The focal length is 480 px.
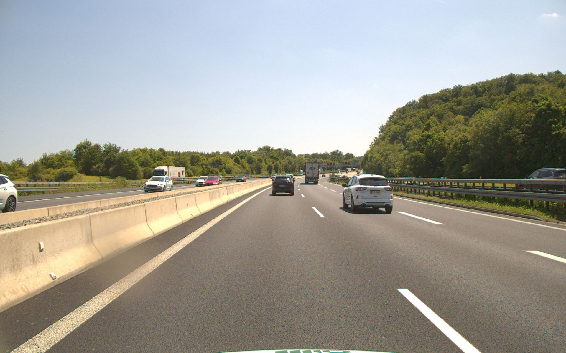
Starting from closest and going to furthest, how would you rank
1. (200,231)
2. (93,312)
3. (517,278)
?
(93,312) < (517,278) < (200,231)

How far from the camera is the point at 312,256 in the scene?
30.3 ft

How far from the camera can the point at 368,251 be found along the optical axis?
997 centimetres

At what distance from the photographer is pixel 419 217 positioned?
61.5 ft

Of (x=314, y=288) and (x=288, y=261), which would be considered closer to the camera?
(x=314, y=288)

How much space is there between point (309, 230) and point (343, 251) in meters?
3.91

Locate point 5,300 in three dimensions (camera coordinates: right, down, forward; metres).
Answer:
(-3.16, 1.36, 5.34)

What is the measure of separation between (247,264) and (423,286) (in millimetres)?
3070

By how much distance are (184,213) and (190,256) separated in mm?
7094

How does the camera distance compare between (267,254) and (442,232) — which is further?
(442,232)

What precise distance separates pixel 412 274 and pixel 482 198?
22003mm

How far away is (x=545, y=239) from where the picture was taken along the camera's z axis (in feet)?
40.5

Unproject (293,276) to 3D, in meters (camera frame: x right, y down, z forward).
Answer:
(0.09, 1.50, 7.25)

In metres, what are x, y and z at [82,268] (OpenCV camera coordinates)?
(-3.18, 1.41, 7.39)

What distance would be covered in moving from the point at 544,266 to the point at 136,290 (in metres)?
6.94

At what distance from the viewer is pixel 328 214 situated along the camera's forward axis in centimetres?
1944

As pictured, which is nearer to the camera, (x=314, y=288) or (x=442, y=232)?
(x=314, y=288)

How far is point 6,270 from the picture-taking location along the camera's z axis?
18.4 ft

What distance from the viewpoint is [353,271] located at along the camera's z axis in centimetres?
778

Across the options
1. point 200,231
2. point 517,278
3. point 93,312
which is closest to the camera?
point 93,312

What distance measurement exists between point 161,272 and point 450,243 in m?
6.99

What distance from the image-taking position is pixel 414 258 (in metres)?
9.19

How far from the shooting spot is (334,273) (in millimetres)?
7700
